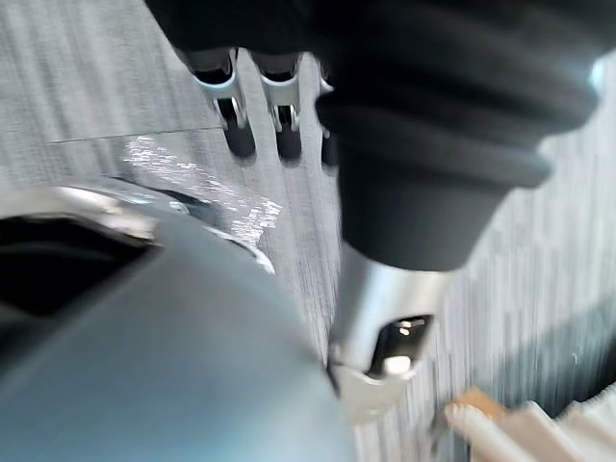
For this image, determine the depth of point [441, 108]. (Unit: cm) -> 5.4 centimetres
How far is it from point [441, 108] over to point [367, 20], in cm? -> 2.0 centimetres
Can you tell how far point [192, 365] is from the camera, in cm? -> 9.3 centimetres
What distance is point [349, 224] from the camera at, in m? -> 0.074 metres
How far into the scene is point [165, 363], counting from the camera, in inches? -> 3.6 inches
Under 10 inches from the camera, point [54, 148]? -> no
